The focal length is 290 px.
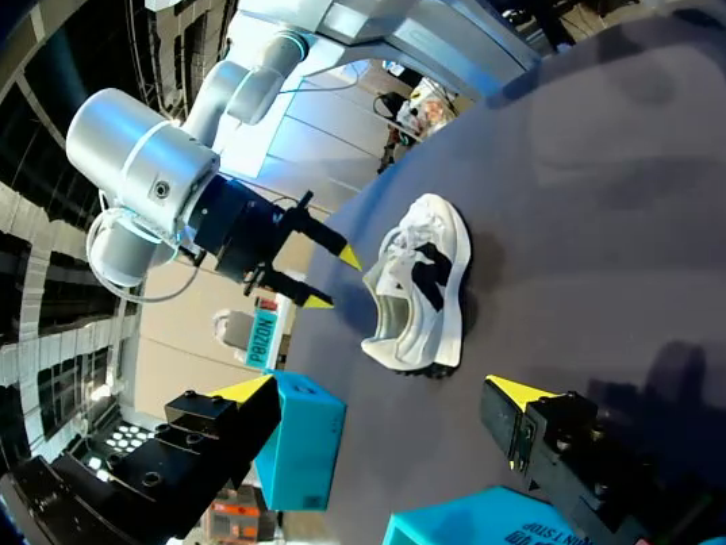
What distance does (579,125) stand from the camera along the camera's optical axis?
0.257 m

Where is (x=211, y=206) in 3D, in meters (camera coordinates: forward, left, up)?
(0.243, 0.146, 0.063)

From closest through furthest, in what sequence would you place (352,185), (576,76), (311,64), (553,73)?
(576,76) → (553,73) → (311,64) → (352,185)

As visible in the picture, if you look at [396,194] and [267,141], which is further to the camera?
[267,141]

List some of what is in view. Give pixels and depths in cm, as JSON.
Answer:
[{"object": "sneaker", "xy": [418, 288], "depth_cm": 35.8}]

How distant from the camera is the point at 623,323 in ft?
0.573

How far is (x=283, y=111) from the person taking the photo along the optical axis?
6.202ft

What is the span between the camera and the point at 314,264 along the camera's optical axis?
120.9 centimetres

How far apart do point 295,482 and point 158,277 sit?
2264 mm

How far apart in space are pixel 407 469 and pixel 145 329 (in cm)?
265.0

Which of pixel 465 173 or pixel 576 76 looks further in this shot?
pixel 465 173

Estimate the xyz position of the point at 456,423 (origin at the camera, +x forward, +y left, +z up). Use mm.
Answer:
(319, -118, -197)

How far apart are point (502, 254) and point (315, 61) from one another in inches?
30.00

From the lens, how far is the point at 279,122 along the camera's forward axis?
191.3 cm

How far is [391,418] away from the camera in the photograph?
440 millimetres

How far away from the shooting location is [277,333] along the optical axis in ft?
6.204

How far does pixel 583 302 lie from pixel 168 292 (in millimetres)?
2668

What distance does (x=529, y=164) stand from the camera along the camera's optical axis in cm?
33.2
